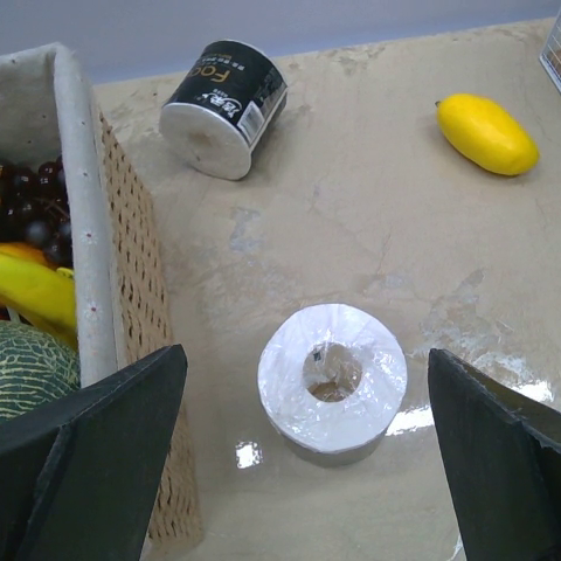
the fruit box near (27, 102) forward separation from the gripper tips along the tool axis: 0.265 m.
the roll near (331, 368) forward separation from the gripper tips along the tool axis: 0.079 m.
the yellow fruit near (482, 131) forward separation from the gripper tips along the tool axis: 0.349 m.
